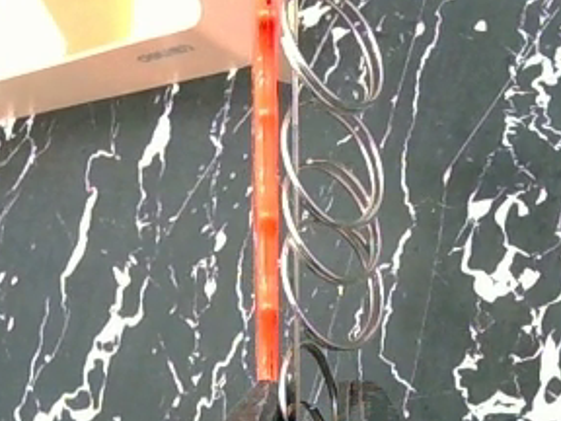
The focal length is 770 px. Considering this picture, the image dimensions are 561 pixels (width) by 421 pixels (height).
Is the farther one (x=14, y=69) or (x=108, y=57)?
(x=14, y=69)

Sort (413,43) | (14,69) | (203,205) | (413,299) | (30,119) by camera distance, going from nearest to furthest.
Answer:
1. (413,299)
2. (413,43)
3. (203,205)
4. (14,69)
5. (30,119)

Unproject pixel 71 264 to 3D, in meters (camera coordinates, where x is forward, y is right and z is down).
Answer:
(0.412, -0.109, 0.029)

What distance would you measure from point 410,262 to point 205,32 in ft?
0.437

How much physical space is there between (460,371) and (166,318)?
15.0 cm

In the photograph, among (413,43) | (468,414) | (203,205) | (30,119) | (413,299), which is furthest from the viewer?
(30,119)

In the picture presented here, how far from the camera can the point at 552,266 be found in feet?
0.882

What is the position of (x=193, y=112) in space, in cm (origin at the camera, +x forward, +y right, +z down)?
(38.6, -4.1, -4.6)

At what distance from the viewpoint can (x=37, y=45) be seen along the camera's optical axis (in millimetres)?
434

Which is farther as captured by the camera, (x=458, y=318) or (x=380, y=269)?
(x=380, y=269)

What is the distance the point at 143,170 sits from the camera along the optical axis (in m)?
0.396

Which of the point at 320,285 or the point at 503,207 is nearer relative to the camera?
the point at 503,207

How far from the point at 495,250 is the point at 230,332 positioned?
0.413ft

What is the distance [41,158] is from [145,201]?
8.7 centimetres

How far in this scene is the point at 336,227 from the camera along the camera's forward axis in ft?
1.059

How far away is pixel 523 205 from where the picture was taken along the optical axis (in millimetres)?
280

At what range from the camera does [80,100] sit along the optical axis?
1.401ft

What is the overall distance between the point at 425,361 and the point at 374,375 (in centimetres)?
2.2

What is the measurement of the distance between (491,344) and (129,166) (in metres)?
0.212

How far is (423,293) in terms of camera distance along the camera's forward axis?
0.295m

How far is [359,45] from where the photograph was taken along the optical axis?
338mm

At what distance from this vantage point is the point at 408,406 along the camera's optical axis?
0.287 meters

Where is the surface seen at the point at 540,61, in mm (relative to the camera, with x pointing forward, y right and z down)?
(290, 98, -56)
